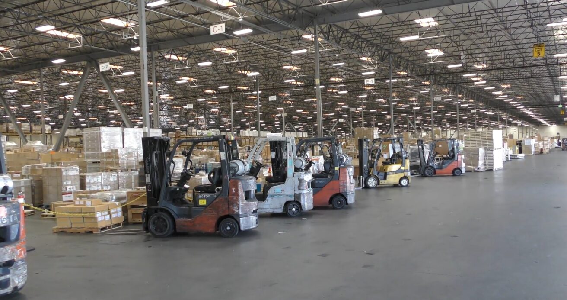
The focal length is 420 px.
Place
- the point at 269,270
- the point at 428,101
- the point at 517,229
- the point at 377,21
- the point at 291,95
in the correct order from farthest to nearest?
the point at 428,101 → the point at 291,95 → the point at 377,21 → the point at 517,229 → the point at 269,270

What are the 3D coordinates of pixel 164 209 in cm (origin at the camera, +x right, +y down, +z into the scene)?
(-219, 110, 772)

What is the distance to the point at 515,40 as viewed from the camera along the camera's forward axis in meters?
22.6

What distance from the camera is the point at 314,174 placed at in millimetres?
11750

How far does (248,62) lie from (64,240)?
66.4 feet

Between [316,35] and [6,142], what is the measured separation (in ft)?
48.8

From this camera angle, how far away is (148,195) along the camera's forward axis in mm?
7863

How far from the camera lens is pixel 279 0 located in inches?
621

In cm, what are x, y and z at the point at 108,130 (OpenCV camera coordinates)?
(-503, -57, 1207)

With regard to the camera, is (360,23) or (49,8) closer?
(49,8)

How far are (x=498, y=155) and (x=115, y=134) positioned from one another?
20.9m

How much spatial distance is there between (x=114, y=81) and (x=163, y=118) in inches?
753

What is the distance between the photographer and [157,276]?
206 inches

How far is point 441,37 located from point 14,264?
1995cm

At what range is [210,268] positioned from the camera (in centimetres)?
556

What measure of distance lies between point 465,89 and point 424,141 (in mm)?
11589

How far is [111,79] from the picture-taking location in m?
29.9

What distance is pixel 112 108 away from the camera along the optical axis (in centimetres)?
4250

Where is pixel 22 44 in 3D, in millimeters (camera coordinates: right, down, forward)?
(-12778, -5145, 20594)

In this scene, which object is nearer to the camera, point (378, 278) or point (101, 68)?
point (378, 278)

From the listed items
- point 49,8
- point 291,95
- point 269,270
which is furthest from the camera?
point 291,95

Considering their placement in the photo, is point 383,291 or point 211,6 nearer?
point 383,291

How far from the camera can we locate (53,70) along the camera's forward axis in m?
26.7
